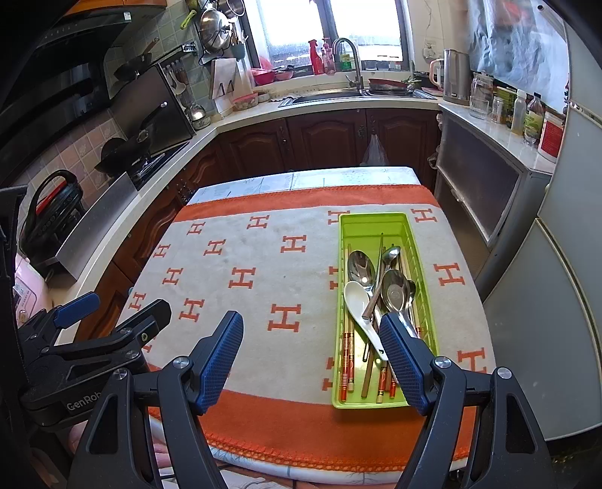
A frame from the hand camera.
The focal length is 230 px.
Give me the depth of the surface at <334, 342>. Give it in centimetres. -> 29.1 cm.
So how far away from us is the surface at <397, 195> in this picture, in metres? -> 0.477 m.
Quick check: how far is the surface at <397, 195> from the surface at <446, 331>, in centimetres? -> 32.0 cm.
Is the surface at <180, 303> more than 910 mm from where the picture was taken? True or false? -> False.
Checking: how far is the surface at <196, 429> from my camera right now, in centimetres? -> 4.7 cm.
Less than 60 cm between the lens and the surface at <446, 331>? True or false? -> True.
